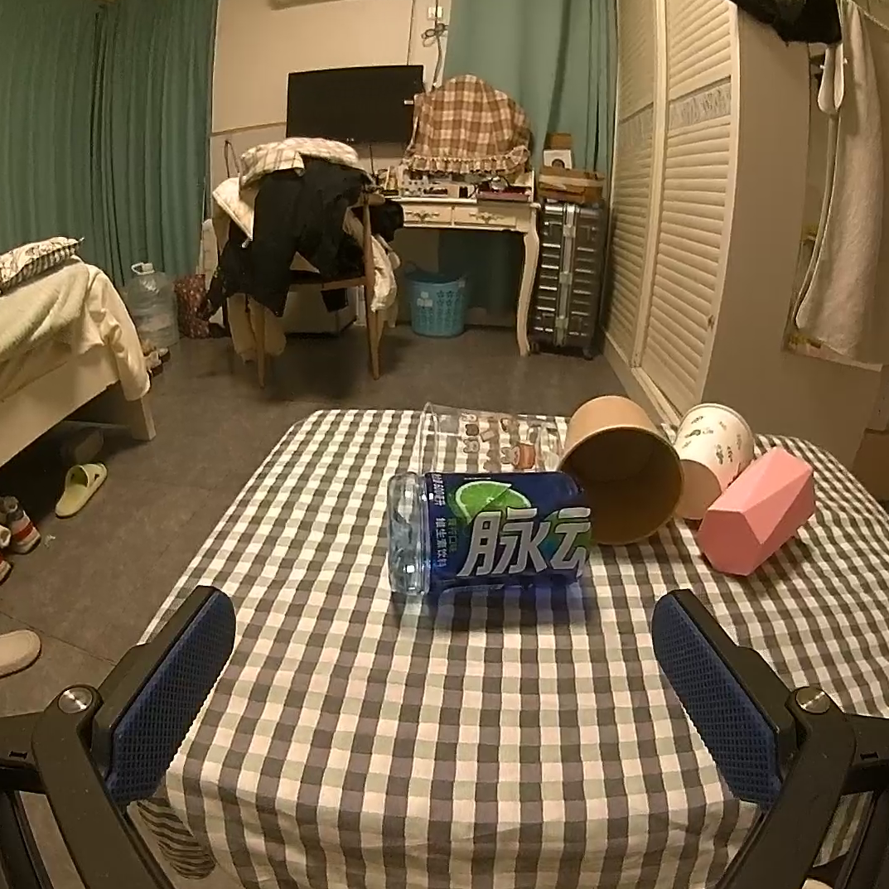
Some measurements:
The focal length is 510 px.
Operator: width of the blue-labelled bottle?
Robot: Around 61 mm.
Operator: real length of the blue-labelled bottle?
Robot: Around 111 mm.
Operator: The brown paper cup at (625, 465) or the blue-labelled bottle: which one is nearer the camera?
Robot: The blue-labelled bottle.
